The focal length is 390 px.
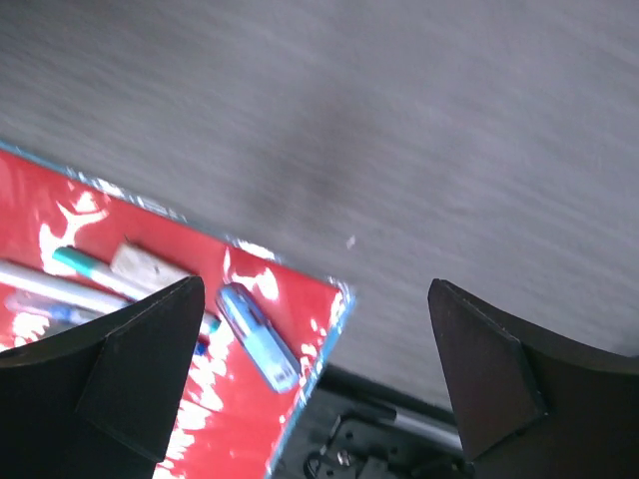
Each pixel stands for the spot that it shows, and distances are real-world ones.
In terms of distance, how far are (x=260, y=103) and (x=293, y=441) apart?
0.870 ft

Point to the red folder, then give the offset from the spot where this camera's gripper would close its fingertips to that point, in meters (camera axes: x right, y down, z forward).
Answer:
[250,408], offset (-0.050, 0.108, 0.140)

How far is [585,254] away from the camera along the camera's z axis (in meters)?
0.29

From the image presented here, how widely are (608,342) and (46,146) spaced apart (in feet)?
1.45

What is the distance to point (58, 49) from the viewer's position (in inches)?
9.85

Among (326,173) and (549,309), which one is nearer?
(326,173)

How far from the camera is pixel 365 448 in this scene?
32.1 cm

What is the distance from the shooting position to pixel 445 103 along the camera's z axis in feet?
0.86

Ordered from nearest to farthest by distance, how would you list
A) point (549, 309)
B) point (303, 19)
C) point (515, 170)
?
point (303, 19) < point (515, 170) < point (549, 309)

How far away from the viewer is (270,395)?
29.0cm

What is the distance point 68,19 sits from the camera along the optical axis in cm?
24.6

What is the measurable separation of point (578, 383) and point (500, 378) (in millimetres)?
28

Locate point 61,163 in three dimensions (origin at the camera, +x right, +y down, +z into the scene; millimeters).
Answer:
(-179, -52, 266)

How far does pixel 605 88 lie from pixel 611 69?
12 mm

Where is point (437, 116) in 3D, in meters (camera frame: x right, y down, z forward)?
(0.079, -0.083, 0.264)

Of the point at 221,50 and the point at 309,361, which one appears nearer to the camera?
the point at 221,50

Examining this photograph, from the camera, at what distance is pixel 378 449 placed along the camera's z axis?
0.32 metres

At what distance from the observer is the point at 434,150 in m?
0.27
